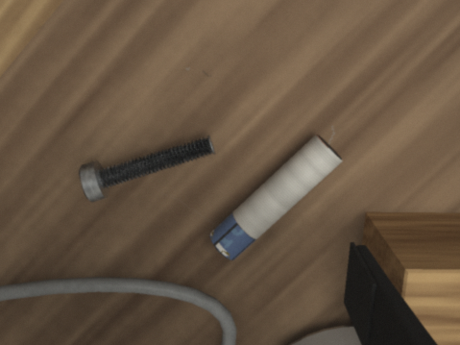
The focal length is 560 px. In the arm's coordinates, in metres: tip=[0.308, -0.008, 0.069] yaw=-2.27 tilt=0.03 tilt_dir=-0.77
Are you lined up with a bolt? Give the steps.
Bolt: at (130, 169)
Spot straight below the gripper: (141, 201)
Offset right in the picture ≈ -0.002 m
Offset up in the picture ≈ 0.014 m
Picture right, in the arm's axes = (cos(yaw), sin(yaw)) = (cos(-2.27), sin(-2.27)) = (-0.644, -0.765)
Picture up, in the arm's axes = (-sin(yaw), cos(yaw)) = (0.765, -0.644)
Move = offset right * picture right + offset up * picture up = -0.002 * (-0.644, -0.765) + 0.014 * (0.765, -0.644) = (0.012, -0.007) m
New position = tip + move = (0.308, -0.008) + (0.012, -0.007) = (0.320, -0.015) m
Distance to move = sqrt(0.012^2 + (-0.007)^2) = 0.014 m
Lined up (within 0.02 m)? 0.014 < 0.02, so yes
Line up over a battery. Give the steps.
Battery: at (275, 197)
Spot straight below the gripper: (141, 201)
Offset right in the picture ≈ 0.039 m
Offset up in the picture ≈ 0.007 m
Picture right, in the arm's axes = (cos(yaw), sin(yaw)) = (cos(-2.27), sin(-2.27)) = (-0.644, -0.765)
Picture up, in the arm's axes = (-sin(yaw), cos(yaw)) = (0.765, -0.644)
Move = offset right * picture right + offset up * picture up = 0.039 * (-0.644, -0.765) + 0.007 * (0.765, -0.644) = (-0.020, -0.034) m
New position = tip + move = (0.308, -0.008) + (-0.020, -0.034) = (0.288, -0.042) m
Distance to move = sqrt((-0.020)^2 + (-0.034)^2) = 0.039 m
Lined up before moving (within 0.02 m)? 0.039 >= 0.02, so no
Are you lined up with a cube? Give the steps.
Cube: at (454, 275)
Spot straight below the gripper: (141, 201)
Offset right in the picture ≈ 0.081 m
Offset up in the picture ≈ -0.004 m
Picture right, in the arm's axes = (cos(yaw), sin(yaw)) = (cos(-2.27), sin(-2.27)) = (-0.644, -0.765)
Picture up, in the arm's axes = (-sin(yaw), cos(yaw)) = (0.765, -0.644)
Move = offset right * picture right + offset up * picture up = 0.081 * (-0.644, -0.765) + (-0.004) * (0.765, -0.644) = (-0.055, -0.059) m
New position = tip + move = (0.308, -0.008) + (-0.055, -0.059) = (0.253, -0.067) m
Distance to move = sqrt((-0.055)^2 + (-0.059)^2) = 0.081 m
Lined up (within 0.02 m)? 0.081 >= 0.02, so no
